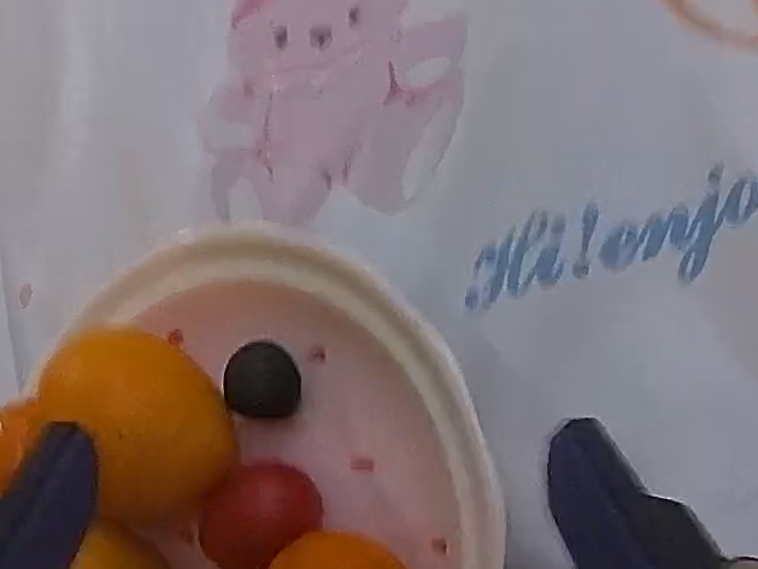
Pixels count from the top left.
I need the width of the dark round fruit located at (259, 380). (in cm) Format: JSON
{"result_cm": 2.4}
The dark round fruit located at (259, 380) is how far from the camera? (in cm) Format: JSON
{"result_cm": 22.0}
